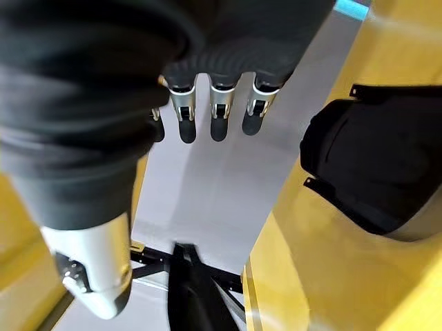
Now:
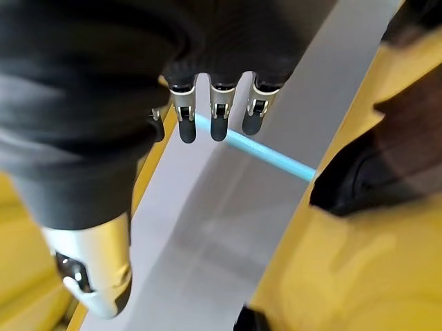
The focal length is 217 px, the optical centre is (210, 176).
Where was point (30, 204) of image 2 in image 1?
on the gripper
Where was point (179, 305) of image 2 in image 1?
[224, 190]
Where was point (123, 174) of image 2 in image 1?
on the gripper
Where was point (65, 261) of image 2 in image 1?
on the gripper
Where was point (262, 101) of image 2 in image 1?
on the gripper
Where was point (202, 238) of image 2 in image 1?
[237, 121]
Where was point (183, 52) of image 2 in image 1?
on the gripper
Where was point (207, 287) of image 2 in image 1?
[249, 170]
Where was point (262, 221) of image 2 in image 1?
[301, 90]
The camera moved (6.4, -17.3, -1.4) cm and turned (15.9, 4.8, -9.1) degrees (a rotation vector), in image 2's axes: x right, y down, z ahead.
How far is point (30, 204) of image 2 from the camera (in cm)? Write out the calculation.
Same point in image 1: it moves with the camera, so can't triangulate
Depth ≈ 5.8 cm
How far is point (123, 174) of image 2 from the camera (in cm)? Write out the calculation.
Same point in image 1: it moves with the camera, so can't triangulate
Depth ≈ 6.3 cm
